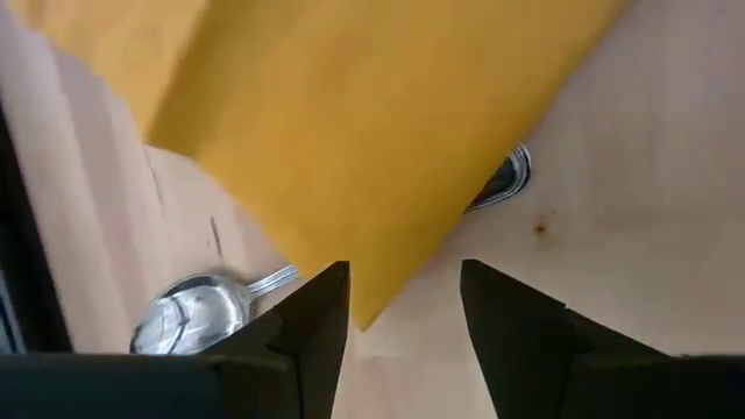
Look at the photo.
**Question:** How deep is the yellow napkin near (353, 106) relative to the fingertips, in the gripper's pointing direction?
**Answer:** 0.034 m

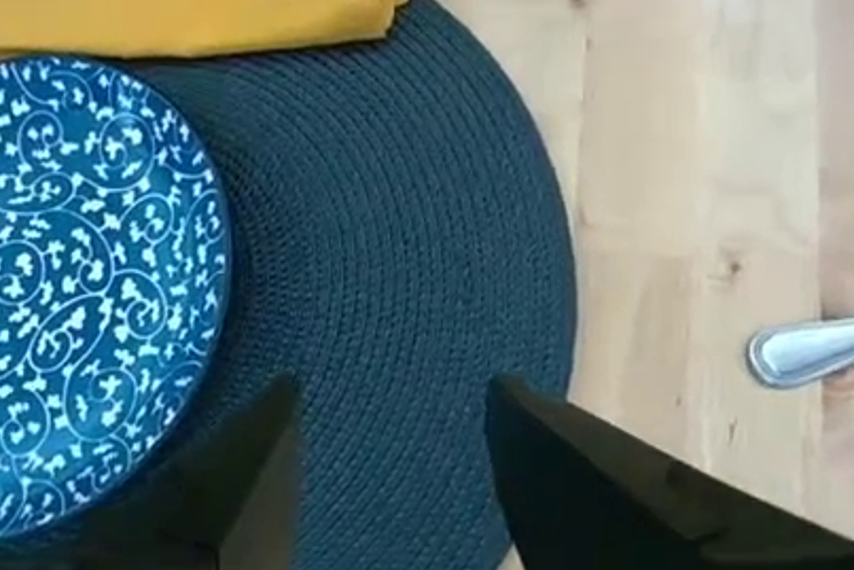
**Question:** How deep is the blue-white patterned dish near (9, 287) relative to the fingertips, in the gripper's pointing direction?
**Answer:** 0.189 m

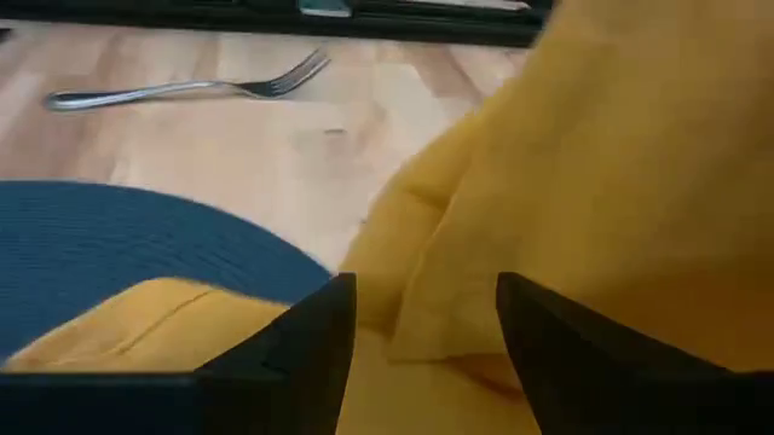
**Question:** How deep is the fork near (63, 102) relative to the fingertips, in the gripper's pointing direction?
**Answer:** 0.177 m

